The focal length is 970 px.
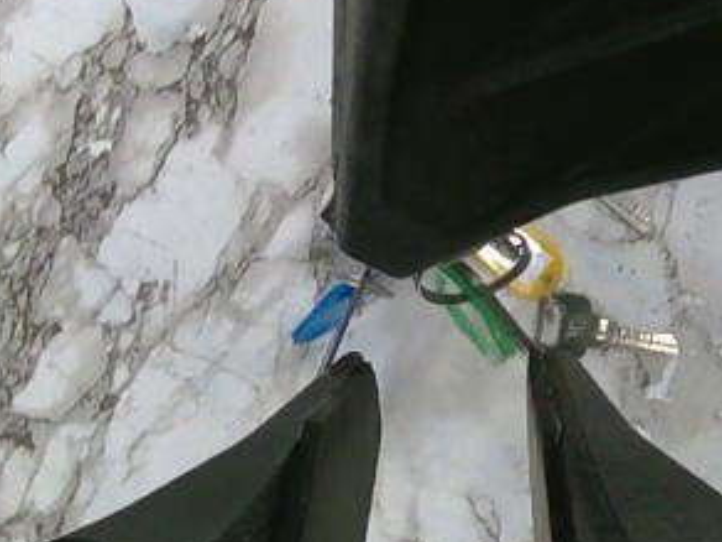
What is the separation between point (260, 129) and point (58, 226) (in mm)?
82

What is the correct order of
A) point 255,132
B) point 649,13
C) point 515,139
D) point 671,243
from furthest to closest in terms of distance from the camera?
point 255,132 > point 671,243 > point 515,139 > point 649,13

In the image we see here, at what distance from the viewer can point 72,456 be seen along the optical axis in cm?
36.3

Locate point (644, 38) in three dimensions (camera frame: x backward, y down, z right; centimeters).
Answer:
(-8.2, -2.0, 2.5)

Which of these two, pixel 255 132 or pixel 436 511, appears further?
pixel 255 132

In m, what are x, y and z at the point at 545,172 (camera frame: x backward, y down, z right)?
(-0.107, -0.011, 0.021)

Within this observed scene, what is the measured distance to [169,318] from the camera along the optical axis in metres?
0.363

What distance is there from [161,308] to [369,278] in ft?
0.249

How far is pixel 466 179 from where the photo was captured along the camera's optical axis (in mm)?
108

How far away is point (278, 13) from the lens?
36.9 cm

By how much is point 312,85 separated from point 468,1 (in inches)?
11.17

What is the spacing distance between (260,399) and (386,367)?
0.152 ft

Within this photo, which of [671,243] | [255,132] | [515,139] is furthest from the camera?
[255,132]

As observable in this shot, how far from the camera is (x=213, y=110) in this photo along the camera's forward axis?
14.52 inches

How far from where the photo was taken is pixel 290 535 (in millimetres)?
90

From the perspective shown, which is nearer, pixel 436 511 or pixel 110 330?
pixel 436 511

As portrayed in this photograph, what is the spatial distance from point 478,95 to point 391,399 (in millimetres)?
262

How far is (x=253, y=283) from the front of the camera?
0.360 metres

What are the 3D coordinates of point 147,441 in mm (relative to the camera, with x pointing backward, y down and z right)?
(-360, 61, -75)

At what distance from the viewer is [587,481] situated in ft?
0.302

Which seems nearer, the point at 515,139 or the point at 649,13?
the point at 649,13

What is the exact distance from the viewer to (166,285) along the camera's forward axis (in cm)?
36.5

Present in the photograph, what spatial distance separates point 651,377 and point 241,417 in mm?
147
